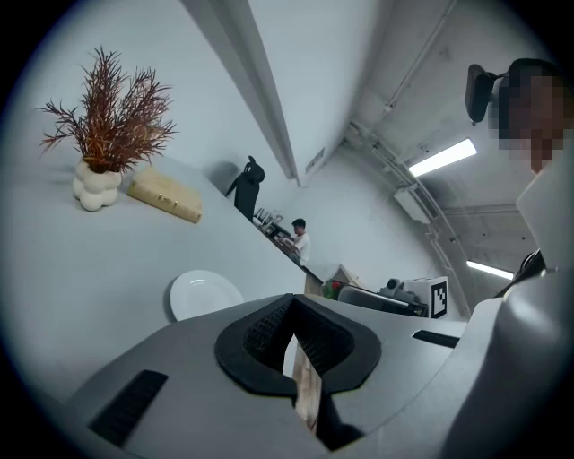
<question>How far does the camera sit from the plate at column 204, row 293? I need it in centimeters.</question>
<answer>It's 22.0 centimeters away.</answer>
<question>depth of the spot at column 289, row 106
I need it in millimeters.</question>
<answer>Looks like 803 millimeters.</answer>
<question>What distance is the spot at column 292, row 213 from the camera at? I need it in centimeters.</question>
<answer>326.7 centimeters from the camera.</answer>
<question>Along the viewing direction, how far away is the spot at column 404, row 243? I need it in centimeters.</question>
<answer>About 294.3 centimeters from the camera.</answer>
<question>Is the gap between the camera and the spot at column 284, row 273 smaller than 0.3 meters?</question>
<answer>no</answer>
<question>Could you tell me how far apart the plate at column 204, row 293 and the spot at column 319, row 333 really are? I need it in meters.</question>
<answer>approx 0.240 meters</answer>
